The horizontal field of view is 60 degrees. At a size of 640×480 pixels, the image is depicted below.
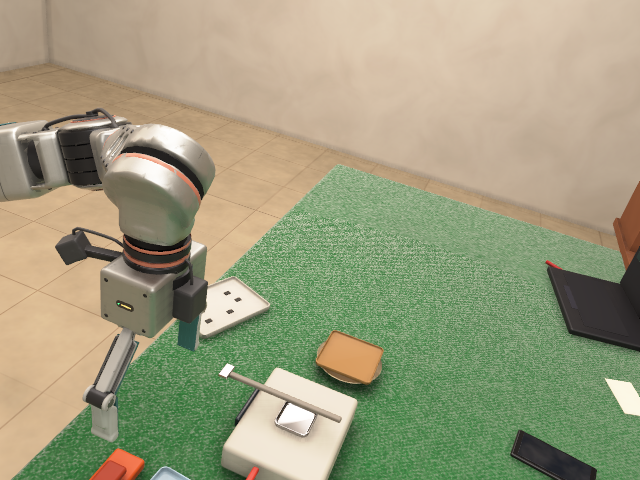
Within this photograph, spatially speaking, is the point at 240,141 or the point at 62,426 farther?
the point at 240,141

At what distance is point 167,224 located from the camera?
1.609ft

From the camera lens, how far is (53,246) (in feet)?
8.263

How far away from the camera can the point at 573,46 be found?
340.5cm

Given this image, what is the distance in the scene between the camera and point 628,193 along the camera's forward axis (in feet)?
11.975

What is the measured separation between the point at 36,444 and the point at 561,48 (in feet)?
11.271

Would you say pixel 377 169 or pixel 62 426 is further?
pixel 377 169

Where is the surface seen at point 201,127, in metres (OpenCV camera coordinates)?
(-0.880, -0.835, 4.129)

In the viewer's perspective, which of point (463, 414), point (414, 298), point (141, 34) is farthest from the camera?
point (141, 34)

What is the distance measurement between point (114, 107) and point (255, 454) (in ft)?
12.655

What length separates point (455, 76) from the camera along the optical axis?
12.175 feet

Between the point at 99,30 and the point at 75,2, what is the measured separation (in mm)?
280

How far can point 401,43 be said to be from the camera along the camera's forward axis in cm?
374.0

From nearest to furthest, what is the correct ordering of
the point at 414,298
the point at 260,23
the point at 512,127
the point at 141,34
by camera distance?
the point at 414,298, the point at 512,127, the point at 260,23, the point at 141,34

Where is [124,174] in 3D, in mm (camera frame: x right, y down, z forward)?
(-161, -54, 457)

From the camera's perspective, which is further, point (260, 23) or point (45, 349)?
point (260, 23)

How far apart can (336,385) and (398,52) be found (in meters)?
3.170

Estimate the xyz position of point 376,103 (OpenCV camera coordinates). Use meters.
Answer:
(0.403, -0.974, 3.970)

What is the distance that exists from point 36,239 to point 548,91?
3.087 m

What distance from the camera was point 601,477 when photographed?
97.4 centimetres

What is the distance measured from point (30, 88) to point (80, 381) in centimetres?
311.8

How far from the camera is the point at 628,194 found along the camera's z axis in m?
3.653

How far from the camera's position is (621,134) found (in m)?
3.518
